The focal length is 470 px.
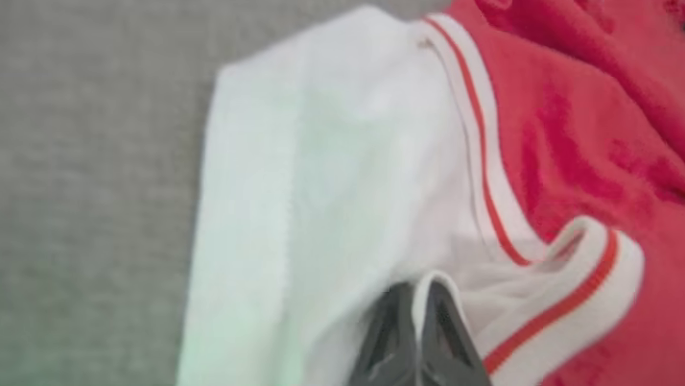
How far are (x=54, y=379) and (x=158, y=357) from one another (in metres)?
0.02

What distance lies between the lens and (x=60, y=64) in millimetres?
129

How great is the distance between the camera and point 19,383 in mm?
90

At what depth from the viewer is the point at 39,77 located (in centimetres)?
12.5

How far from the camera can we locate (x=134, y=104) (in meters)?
0.13

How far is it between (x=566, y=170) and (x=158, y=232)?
0.13 metres

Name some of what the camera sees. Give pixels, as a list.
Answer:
- garment (669, 295)

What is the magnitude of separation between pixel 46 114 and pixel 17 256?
0.04 meters

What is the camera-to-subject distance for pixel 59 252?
0.342ft

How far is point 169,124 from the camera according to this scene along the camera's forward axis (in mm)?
129

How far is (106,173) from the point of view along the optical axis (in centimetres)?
11.6

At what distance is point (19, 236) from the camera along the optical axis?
0.340 ft

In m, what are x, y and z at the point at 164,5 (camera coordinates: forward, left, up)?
(0.152, 0.052, 0.055)

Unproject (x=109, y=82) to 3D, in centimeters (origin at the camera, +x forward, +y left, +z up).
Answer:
(13.1, 5.8, 2.8)

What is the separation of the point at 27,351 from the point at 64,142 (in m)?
0.05
